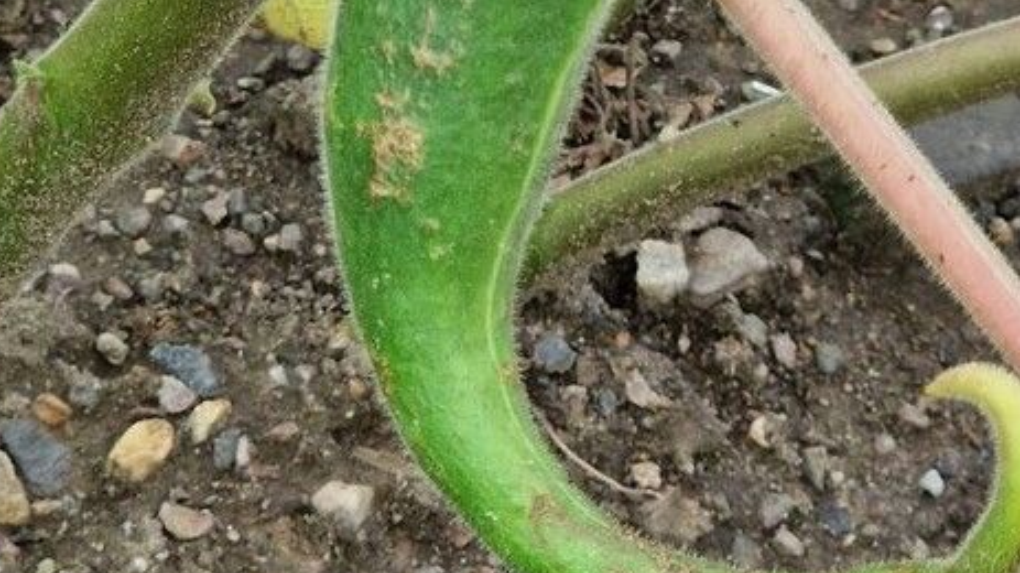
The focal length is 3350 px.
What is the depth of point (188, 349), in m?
0.531
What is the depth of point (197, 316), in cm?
53.8
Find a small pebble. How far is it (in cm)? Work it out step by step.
Location: (723, 263)
Opposite edges: (690, 287), (754, 245)
Size in pixels = sqrt((754 - 690)^2 + (287 - 245)^2) = 77 px
Actual size ≈ 1.3 cm
Distance = focal length * actual size / size in pixels = 3350 * 1.3 / 77 = 56.6 cm
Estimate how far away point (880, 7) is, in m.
0.618
